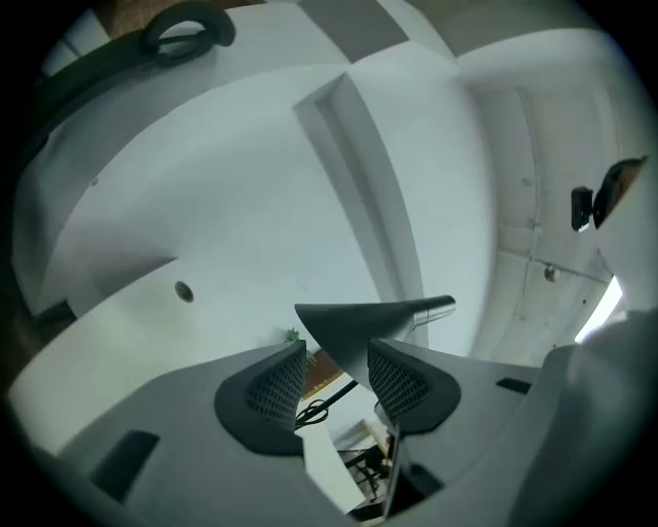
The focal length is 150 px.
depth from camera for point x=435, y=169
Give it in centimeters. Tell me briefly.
Relative to the camera, point x=435, y=169 sits at a depth of 49.6 cm.

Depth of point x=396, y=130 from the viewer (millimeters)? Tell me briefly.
The depth of point x=396, y=130 is 392 mm.

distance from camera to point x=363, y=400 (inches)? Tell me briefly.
Point x=363, y=400 is at a depth of 41.2 in.

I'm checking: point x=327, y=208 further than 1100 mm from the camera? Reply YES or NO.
NO

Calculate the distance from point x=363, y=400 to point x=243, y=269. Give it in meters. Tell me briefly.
As the crow flies, point x=363, y=400 to point x=243, y=269 is 1.397 m.

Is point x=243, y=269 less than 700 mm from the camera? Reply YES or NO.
YES

